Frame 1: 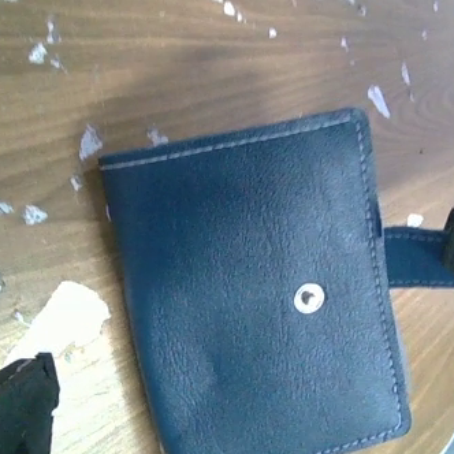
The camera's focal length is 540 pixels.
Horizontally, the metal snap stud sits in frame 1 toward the right.
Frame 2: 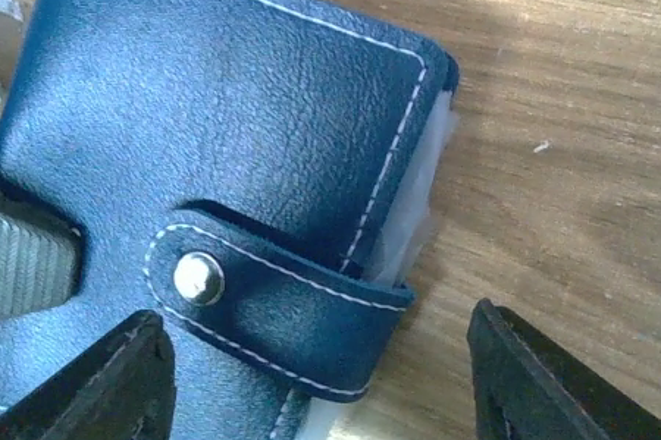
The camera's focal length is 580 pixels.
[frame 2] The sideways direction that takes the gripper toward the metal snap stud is left.
